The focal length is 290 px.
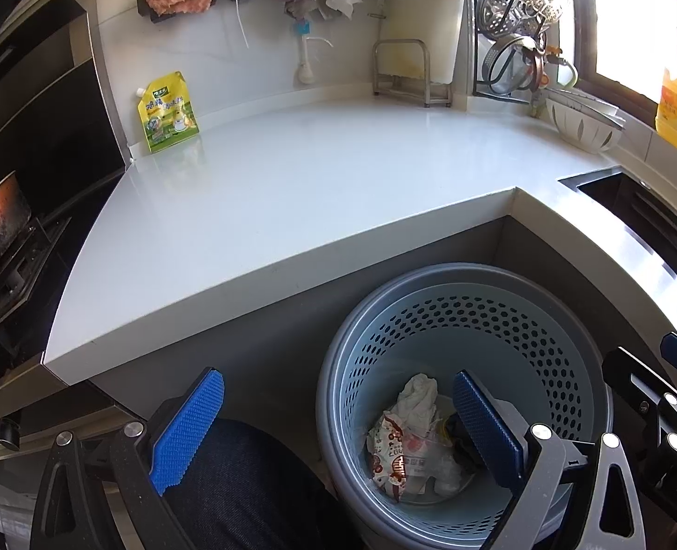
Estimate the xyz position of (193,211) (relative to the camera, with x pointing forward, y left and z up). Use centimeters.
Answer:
(25.6, 14.5, 6.5)

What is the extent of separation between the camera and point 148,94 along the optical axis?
1.438 feet

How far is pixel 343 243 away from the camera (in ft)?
0.667

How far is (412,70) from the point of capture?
51.8 centimetres

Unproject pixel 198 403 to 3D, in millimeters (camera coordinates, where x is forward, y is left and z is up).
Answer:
(84, 49, -45)

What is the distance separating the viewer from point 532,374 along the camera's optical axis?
265 millimetres

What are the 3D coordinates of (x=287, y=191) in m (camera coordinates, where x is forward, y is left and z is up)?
(0.260, 0.048, 0.079)

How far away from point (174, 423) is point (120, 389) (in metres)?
0.222

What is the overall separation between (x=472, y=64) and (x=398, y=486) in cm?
78.2

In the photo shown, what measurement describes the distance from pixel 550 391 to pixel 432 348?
0.530ft

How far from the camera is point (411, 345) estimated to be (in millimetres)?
325

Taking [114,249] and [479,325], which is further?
[479,325]

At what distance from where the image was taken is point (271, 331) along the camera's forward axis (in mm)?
237

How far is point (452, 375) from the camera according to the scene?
369 mm

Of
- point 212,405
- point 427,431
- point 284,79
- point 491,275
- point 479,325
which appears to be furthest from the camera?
point 284,79

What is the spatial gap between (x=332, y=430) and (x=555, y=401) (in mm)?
249

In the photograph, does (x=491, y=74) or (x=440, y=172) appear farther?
(x=491, y=74)

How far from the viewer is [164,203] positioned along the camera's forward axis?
0.284 meters

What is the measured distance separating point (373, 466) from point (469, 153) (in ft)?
1.373

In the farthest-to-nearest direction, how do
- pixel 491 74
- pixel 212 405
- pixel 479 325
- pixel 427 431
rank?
pixel 491 74 → pixel 427 431 → pixel 479 325 → pixel 212 405

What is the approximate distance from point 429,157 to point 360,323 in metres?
0.212

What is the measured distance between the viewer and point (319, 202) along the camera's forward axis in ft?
0.783

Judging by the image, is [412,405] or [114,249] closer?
[114,249]
